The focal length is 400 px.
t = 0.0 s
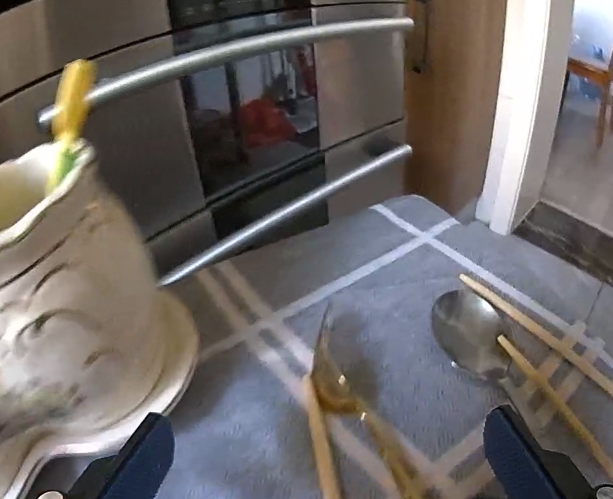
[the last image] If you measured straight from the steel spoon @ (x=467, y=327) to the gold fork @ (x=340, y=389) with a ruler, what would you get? ~6.9 centimetres
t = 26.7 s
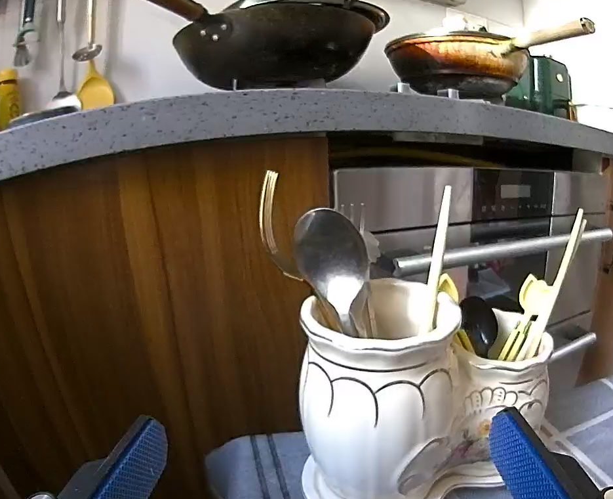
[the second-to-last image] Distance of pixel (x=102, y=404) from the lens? ~13.2 centimetres
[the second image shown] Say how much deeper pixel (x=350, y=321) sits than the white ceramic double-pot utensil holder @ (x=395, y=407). ~4.2 centimetres
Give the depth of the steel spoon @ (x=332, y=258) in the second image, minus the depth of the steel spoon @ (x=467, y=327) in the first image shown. 3.5 centimetres
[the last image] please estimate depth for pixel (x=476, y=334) ~25.6 centimetres
